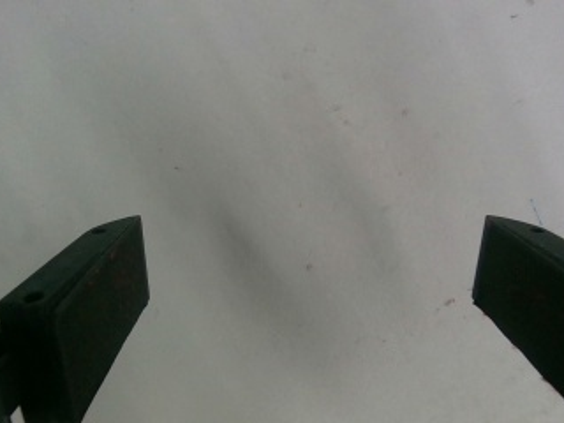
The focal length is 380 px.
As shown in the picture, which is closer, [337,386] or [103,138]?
[103,138]

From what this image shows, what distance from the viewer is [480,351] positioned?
0.154 metres

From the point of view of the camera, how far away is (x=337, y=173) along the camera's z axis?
138 mm

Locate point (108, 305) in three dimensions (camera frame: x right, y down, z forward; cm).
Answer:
(-3.5, 1.9, 7.7)

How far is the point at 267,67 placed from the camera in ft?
0.426

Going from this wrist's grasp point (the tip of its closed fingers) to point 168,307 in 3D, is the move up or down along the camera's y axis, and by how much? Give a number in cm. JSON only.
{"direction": "down", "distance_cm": 2.9}

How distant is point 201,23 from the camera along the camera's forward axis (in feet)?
0.412

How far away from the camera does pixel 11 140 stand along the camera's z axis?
0.417ft

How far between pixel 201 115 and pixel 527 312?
4.23 inches

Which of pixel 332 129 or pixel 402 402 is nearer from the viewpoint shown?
pixel 332 129

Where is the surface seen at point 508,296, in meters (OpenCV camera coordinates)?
(0.048, 0.018, 0.082)

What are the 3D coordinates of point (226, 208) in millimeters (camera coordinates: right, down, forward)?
(-20, -1, 137)

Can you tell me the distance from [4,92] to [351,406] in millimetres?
170

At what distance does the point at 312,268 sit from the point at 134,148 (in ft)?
0.250

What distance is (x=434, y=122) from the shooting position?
0.137m

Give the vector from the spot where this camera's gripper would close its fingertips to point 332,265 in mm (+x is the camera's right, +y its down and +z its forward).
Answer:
(12, 14, 31)

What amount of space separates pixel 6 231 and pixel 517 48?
191 mm

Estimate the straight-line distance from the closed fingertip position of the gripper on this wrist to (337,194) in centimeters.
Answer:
3.2

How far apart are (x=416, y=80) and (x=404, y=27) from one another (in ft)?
0.060

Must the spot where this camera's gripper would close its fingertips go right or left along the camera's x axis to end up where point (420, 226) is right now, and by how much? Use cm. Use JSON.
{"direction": "right", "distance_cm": 4.4}

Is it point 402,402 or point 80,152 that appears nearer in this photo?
point 80,152

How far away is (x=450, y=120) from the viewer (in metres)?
0.138

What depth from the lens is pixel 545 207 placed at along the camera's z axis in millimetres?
146

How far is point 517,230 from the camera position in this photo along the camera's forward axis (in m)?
0.081
